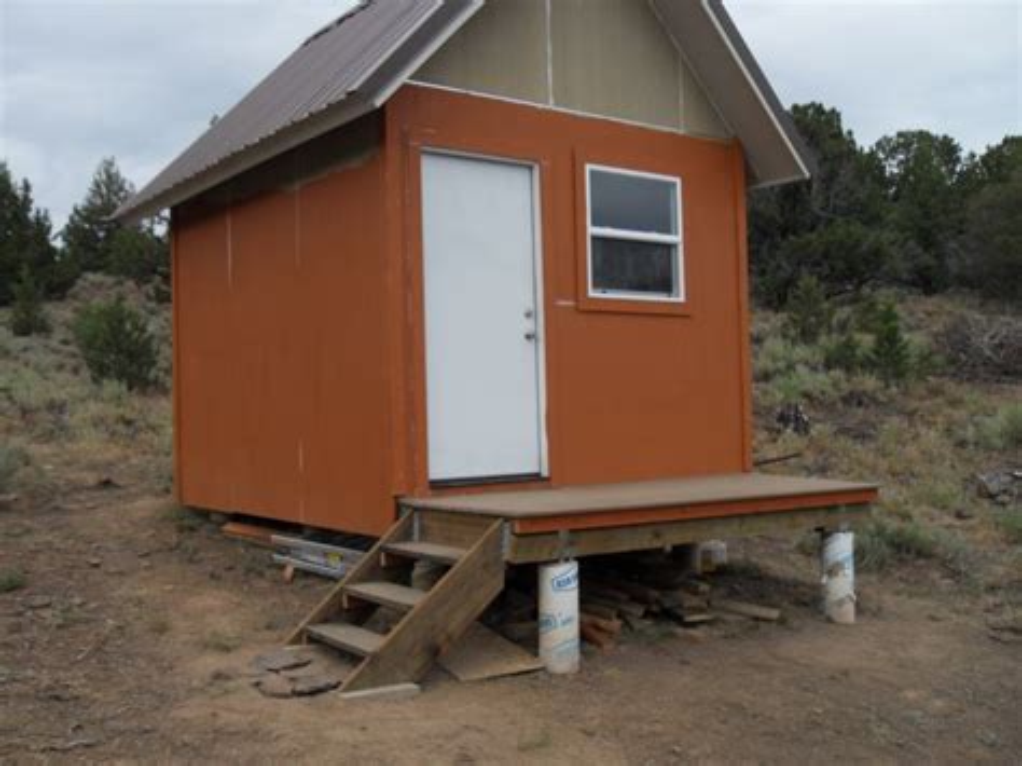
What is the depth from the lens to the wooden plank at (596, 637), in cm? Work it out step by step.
Edge pixels: (579, 629), (613, 643)
True size across the view: about 21.0 cm
Size in the image = sqrt((613 - 579)^2 + (643 - 629)^2) = 37 px
Focal length: about 1110 px
Depth = focal length * true size / size in the image = 1110 * 21.0 / 37 = 630.0 cm
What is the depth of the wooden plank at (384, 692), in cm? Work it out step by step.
Edge pixels: (338, 698), (420, 688)
True size across the view: about 39.6 cm
Size in the image = sqrt((420 - 338)^2 + (698 - 688)^2) = 83 px
Depth = focal length * true size / size in the image = 1110 * 39.6 / 83 = 529.6 cm
